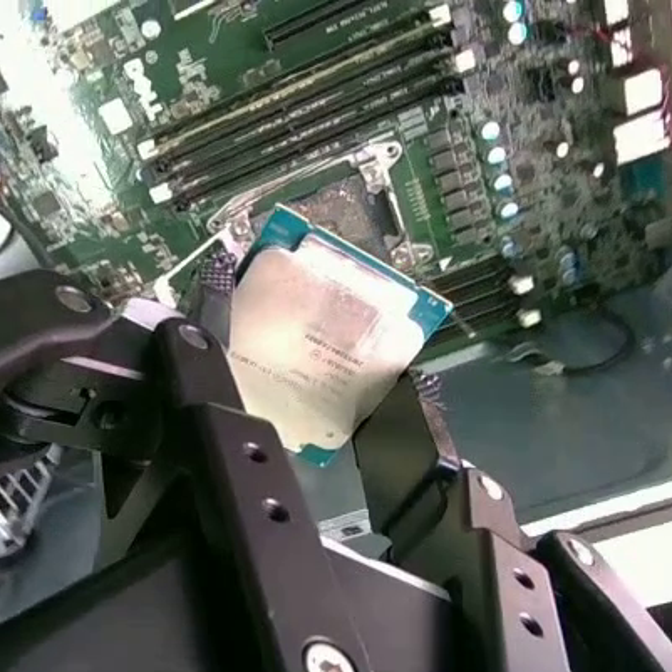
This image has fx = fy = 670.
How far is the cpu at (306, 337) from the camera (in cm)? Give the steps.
Physical size ≈ 4.0 cm
Endpoints: (231, 294), (390, 387)
Size in the image = √((390 − 231)² + (387 − 294)²) = 184 px
Depth = focal length × physical size / size in the image = 670 × 4.0 / 184 = 14.6 cm
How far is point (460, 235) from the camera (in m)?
0.34
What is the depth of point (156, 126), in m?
0.32
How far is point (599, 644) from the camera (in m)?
0.10
